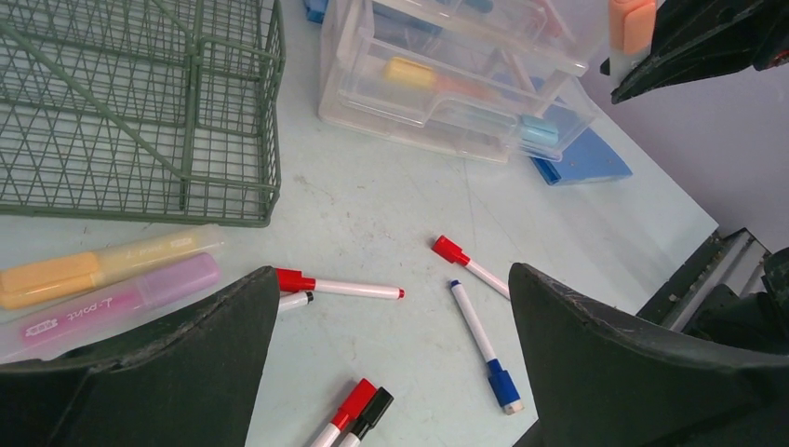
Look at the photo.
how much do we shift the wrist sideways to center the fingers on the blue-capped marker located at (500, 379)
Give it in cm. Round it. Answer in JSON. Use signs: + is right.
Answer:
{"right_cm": 8}
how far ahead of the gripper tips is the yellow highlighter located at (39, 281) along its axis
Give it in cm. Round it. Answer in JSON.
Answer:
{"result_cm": 3}
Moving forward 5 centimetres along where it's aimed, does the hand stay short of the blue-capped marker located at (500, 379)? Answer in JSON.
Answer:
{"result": false}
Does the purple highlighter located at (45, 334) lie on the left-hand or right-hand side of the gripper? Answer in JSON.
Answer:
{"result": "left"}
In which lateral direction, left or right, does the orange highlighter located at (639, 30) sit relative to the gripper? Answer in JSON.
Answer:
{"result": "right"}
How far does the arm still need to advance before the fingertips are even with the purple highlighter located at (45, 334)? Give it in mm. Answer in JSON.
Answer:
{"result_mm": 6}
